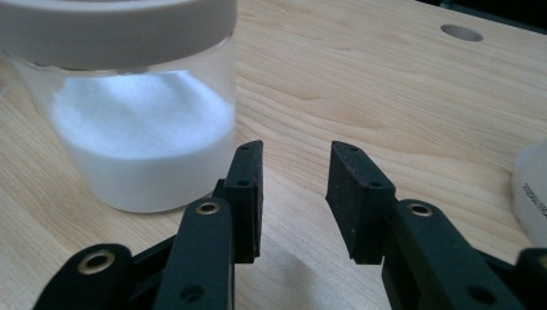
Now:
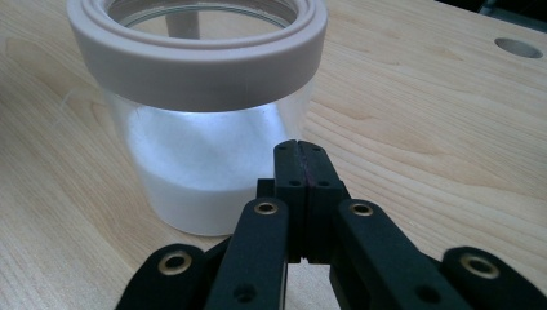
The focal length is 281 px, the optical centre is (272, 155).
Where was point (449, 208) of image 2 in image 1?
[389, 175]
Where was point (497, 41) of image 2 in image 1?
[443, 28]
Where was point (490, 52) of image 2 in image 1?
[436, 37]
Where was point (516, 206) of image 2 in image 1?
[451, 169]
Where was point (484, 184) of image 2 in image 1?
[423, 152]
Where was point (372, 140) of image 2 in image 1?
[319, 118]
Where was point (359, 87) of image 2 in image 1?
[309, 71]
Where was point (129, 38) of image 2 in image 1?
out of view
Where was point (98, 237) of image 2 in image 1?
[32, 221]
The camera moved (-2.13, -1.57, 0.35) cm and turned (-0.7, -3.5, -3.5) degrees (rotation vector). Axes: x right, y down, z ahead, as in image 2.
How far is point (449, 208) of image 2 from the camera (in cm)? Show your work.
Same point in image 1: (389, 175)
Lens distortion: small
Without the rotation = (389, 175) rotated by (0.7, 3.5, 3.5) degrees = (408, 180)
Parallax in x = 408 - 449 = -41 px
Pixels from centre = 408 - 272 = 136 px
Depth = (focal length * move right - pixels from centre * move ahead) / parallax = (281 * (-2.13) - 136 * 0.35) / (-41) = (-598.53 - 47.6) / (-41) = -646.13 / (-41) = 15.8 cm
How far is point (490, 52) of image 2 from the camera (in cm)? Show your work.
Same point in image 1: (436, 37)
Lens distortion: small
Without the rotation = (436, 37) rotated by (0.7, 3.5, 3.5) degrees = (468, 39)
Parallax in x = 468 - 490 = -22 px
Pixels from centre = 468 - 272 = 196 px
Depth = (focal length * move right - pixels from centre * move ahead) / parallax = (281 * (-2.13) - 196 * 0.35) / (-22) = (-598.53 - 68.6) / (-22) = -667.13 / (-22) = 30.3 cm
